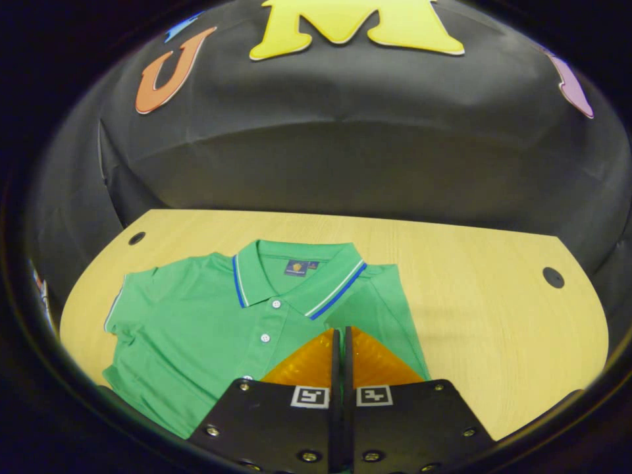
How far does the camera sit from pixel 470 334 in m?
0.149

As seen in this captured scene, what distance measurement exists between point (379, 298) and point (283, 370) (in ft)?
0.523

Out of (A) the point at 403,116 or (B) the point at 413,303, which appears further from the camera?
(A) the point at 403,116

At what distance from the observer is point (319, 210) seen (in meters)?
0.381

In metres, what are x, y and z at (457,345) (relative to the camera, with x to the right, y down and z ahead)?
(0.133, 0.120, 0.143)

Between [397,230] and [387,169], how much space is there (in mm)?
109

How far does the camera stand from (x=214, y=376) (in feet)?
0.437

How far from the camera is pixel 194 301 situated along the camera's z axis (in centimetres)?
21.9

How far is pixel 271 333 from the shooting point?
18.5cm

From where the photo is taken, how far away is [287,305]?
213 mm

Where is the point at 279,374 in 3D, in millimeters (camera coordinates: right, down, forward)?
(-20, 74, 80)

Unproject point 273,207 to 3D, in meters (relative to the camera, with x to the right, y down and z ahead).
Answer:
(-0.083, -0.064, 0.404)

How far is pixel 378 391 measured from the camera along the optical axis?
0.058 meters

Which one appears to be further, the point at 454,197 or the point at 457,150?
the point at 454,197

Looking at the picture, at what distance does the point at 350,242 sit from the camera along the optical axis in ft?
0.983

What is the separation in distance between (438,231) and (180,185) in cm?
55.5

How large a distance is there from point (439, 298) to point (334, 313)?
118mm

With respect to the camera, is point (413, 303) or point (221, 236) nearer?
point (413, 303)

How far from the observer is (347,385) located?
0.229 feet

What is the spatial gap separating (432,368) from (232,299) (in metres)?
0.224

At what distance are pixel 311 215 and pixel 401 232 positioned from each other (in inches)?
6.25

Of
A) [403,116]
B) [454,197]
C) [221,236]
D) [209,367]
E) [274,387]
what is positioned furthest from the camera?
[221,236]

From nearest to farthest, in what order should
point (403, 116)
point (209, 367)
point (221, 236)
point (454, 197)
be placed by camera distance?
point (209, 367) < point (403, 116) < point (454, 197) < point (221, 236)
